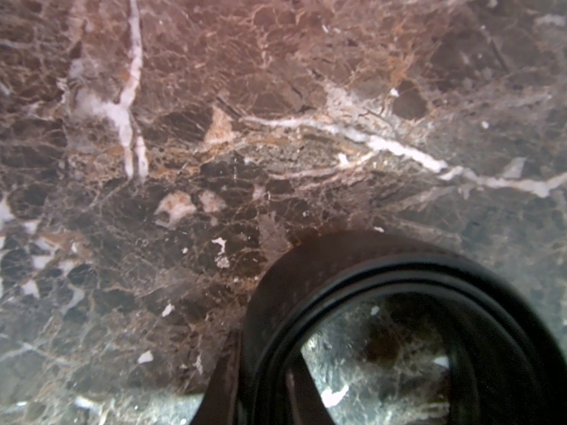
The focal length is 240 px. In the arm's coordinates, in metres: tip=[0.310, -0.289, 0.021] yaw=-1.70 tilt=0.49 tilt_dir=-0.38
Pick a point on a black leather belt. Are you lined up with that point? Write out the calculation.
Black leather belt: at (512, 384)
Going straight down, the gripper lands at: (259, 337)
Error right in the image: about 0.087 m
Error up in the image: about -0.009 m
Image right, in the arm's axes = (cos(yaw), sin(yaw)) = (cos(-1.70), sin(-1.70)) = (-0.129, -0.992)
Image up, in the arm's axes = (-sin(yaw), cos(yaw)) = (0.992, -0.129)
Move = error right * image right + error up * image up = 0.087 * (-0.129, -0.992) + (-0.009) * (0.992, -0.129) = (-0.020, -0.085) m
New position = tip + move = (0.310, -0.289) + (-0.020, -0.085) = (0.290, -0.374) m
Distance to move = sqrt((-0.020)^2 + (-0.085)^2) = 0.087 m
Lined up (within 0.02 m)? 0.087 >= 0.02, so no
